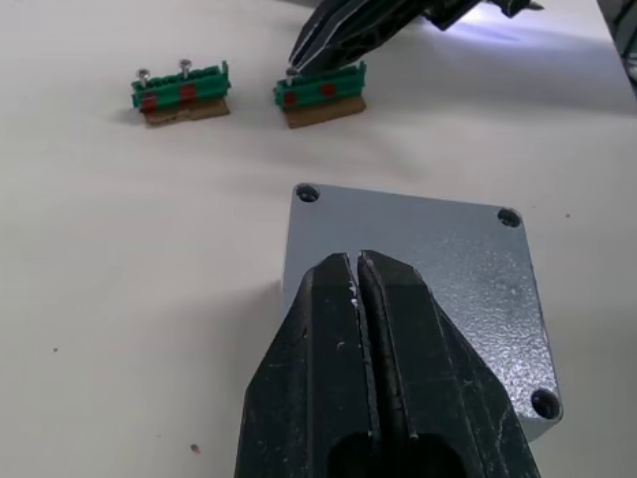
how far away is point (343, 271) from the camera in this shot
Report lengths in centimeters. 8.6 cm.
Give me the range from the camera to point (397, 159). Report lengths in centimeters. 26.4 cm.
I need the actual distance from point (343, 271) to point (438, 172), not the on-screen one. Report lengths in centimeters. 18.8 cm.
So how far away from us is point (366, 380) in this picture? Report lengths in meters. 0.064 m.
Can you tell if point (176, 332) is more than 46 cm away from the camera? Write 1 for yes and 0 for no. 0
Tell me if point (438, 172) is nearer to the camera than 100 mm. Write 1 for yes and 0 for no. 0
